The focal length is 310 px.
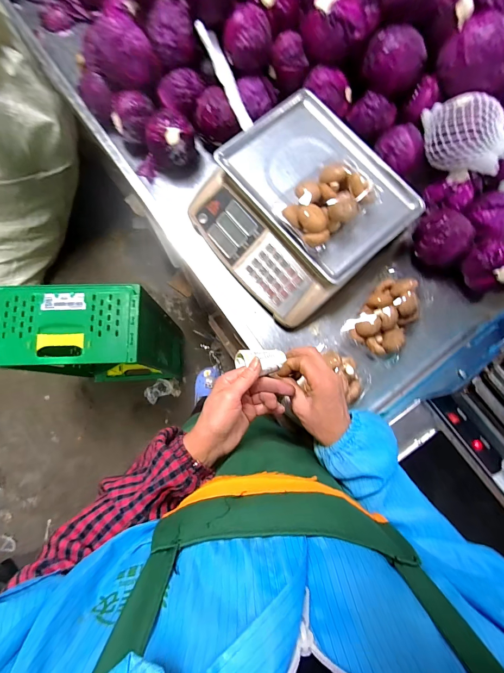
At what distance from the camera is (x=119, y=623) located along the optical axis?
0.189 meters

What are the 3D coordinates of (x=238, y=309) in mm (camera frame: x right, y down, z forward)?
(-28, -57, 650)

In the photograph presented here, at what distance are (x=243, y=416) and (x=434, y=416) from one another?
0.342 m

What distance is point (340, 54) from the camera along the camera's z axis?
66.3 cm

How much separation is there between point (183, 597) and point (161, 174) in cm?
77.7

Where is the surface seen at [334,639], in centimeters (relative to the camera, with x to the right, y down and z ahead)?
(4.7, 17.1, 17.7)

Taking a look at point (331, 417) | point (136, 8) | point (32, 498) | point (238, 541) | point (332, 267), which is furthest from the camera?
point (32, 498)

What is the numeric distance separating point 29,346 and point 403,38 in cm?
107.4

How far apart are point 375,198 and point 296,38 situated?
41.4 cm

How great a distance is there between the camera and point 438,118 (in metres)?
0.642

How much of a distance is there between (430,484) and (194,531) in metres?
0.439

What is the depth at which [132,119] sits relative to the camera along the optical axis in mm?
673

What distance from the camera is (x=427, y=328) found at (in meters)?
0.690

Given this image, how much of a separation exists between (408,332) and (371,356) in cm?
9.2

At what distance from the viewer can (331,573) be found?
21.8cm

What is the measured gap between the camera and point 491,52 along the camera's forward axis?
1.993 feet

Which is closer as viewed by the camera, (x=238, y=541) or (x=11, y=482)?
(x=238, y=541)

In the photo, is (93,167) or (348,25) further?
(93,167)

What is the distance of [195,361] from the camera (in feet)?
4.752

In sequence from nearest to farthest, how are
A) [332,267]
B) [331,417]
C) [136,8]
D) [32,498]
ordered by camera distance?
1. [331,417]
2. [332,267]
3. [136,8]
4. [32,498]

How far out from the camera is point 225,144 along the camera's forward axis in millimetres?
618

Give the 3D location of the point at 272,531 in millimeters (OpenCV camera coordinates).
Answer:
(16, 152, 244)

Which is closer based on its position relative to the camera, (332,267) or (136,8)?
(332,267)
